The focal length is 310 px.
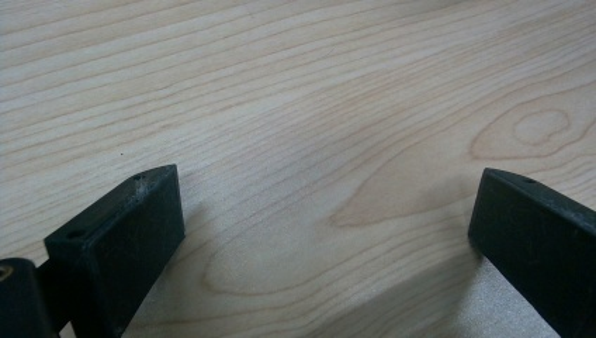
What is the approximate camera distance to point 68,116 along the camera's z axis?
11.7 cm

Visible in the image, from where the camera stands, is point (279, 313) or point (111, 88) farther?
point (111, 88)

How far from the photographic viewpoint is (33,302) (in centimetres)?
4.8

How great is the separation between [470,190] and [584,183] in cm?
4.1

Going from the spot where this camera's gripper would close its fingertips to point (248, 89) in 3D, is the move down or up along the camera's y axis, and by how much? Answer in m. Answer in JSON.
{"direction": "up", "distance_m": 0.039}

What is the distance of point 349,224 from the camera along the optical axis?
0.325 ft

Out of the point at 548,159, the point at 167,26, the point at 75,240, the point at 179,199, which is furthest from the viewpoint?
the point at 167,26

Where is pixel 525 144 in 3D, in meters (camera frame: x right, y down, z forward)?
(0.084, -0.009, 0.112)

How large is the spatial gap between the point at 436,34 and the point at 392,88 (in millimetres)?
39

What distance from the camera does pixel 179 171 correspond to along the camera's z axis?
107 millimetres

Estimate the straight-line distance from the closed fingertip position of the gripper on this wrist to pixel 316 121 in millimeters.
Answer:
26

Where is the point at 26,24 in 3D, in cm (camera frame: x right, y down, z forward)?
(-12.3, -6.5, 13.7)

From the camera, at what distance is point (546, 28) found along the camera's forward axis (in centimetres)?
13.8

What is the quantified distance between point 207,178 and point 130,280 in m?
0.046

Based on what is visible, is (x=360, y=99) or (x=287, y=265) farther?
(x=360, y=99)

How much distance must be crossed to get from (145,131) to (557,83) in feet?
0.544

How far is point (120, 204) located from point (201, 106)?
62mm

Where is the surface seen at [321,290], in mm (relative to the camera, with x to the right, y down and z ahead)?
(7, 36, 91)

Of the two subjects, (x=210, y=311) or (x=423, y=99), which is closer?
(x=210, y=311)

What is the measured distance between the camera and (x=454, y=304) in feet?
0.293

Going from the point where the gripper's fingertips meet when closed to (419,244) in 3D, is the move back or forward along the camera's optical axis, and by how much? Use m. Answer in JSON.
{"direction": "back", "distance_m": 0.017}

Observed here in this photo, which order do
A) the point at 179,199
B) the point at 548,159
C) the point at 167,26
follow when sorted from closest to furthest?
the point at 179,199, the point at 548,159, the point at 167,26

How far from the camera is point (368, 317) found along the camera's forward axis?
8.8 cm

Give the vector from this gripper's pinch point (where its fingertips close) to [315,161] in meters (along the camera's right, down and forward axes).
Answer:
(-0.003, -0.010, -0.005)

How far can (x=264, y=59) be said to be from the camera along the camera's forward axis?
0.424 feet

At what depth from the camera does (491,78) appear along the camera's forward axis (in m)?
0.126
